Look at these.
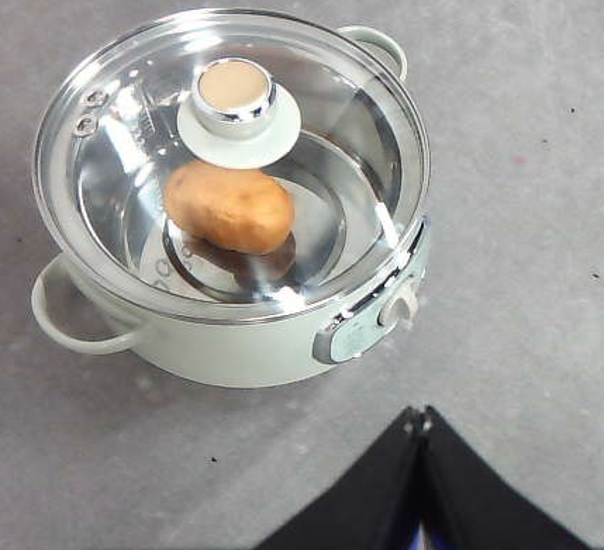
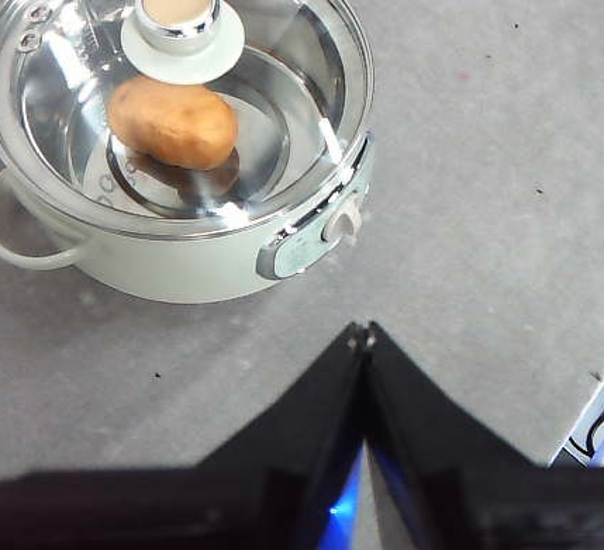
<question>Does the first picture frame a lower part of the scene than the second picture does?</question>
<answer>no</answer>
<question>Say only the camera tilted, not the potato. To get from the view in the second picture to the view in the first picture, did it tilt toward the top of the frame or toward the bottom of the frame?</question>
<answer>toward the top of the frame</answer>
